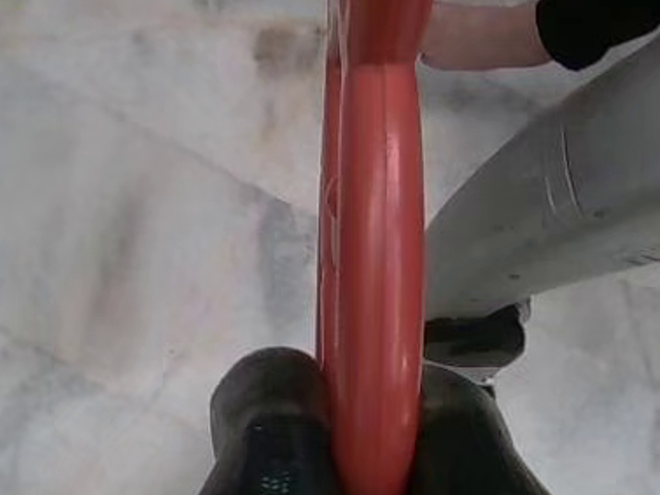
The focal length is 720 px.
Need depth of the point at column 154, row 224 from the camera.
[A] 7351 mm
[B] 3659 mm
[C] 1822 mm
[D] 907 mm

D

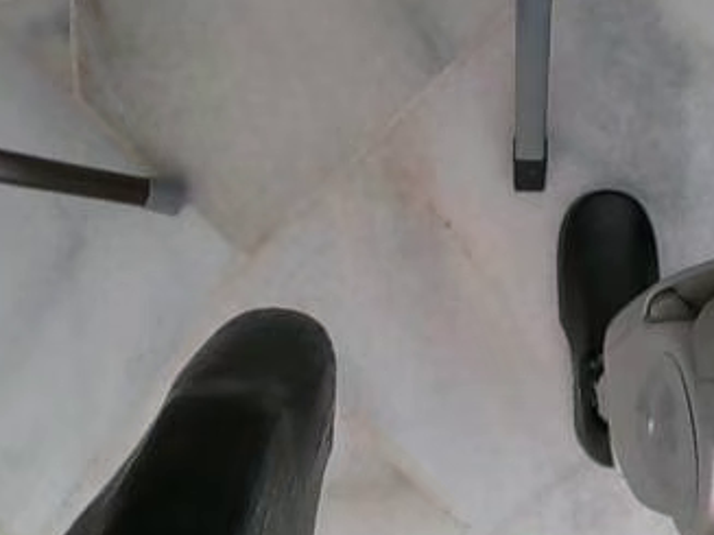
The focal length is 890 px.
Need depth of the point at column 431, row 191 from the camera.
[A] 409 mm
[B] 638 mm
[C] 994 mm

B

